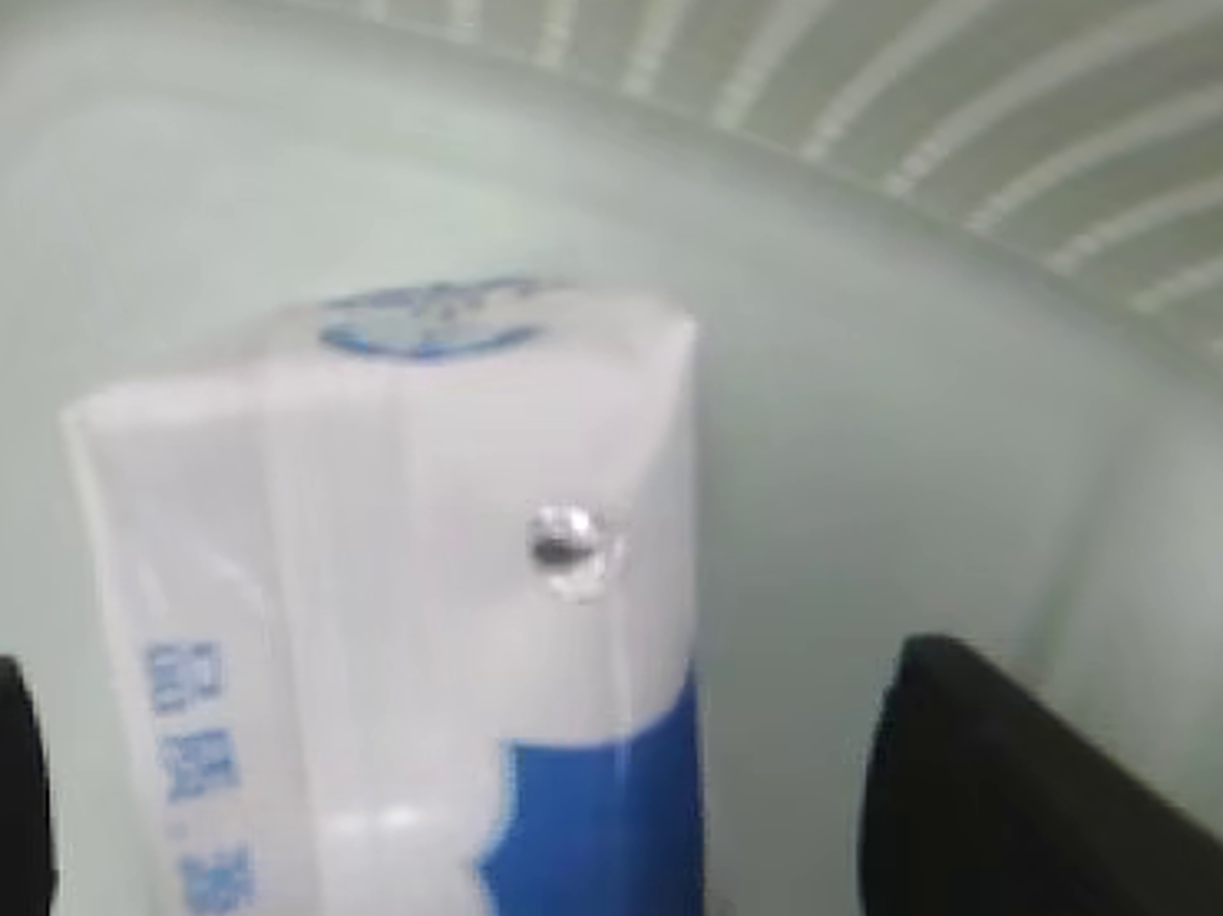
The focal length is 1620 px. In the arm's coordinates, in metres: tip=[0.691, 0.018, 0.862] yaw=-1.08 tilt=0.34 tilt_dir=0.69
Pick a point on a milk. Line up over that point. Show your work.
Milk: pixel (411, 702)
Spot straight below the gripper: (464, 779)
Offset right in the image ~ -0.002 m
Offset up in the image ~ 0.013 m
Image right, in the arm's axes = (cos(yaw), sin(yaw)) = (cos(-1.08), sin(-1.08)) = (0.471, -0.882)
Image up, in the arm's axes = (-sin(yaw), cos(yaw)) = (0.882, 0.471)
Move = offset right * image right + offset up * image up = -0.002 * (0.471, -0.882) + 0.013 * (0.882, 0.471) = (0.011, 0.008) m
Target = tip + move = (0.691, 0.018) + (0.011, 0.008) = (0.702, 0.026) m
Distance to move = sqrt(0.011**2 + 0.008**2) = 0.014 m
Lined up before moving (within 0.02 m)? 0.014 < 0.02, so yes
